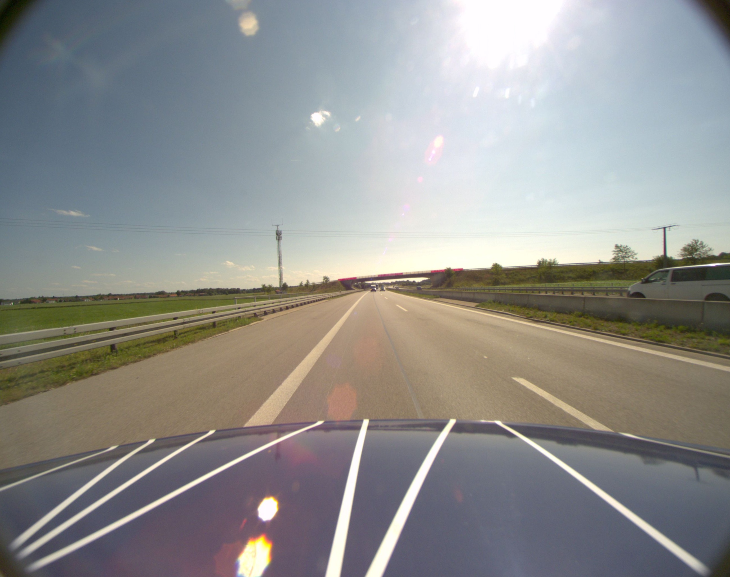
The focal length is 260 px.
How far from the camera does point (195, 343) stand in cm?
800

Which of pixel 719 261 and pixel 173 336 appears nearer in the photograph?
pixel 173 336

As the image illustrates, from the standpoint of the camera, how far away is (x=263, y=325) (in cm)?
1198

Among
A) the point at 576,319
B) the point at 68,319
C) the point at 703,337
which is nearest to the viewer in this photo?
the point at 703,337

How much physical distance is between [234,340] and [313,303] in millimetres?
18386

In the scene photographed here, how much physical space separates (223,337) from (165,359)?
8.78 feet

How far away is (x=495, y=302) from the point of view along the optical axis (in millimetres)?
16625

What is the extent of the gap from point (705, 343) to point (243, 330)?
13.7m

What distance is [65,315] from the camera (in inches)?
2073

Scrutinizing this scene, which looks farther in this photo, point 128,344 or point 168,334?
point 168,334

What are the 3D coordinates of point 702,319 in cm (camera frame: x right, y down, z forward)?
(844, 72, 643)

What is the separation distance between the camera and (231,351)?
7.09 m

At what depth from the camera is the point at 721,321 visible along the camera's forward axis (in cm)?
611

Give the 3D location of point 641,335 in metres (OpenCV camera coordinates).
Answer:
(7.61, 1.23, 7.08)

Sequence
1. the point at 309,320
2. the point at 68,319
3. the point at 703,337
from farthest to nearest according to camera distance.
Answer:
the point at 68,319 > the point at 309,320 > the point at 703,337

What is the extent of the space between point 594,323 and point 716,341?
2792mm

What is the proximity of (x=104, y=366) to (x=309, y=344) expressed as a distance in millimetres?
4423

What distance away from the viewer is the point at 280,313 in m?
16.7

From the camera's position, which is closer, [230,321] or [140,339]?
[140,339]

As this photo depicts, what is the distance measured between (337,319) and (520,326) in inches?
325

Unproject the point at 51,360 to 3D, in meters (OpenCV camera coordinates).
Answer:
(-5.83, 1.27, 4.74)

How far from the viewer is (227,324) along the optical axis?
37.0 ft

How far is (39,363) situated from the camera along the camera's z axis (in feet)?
15.0
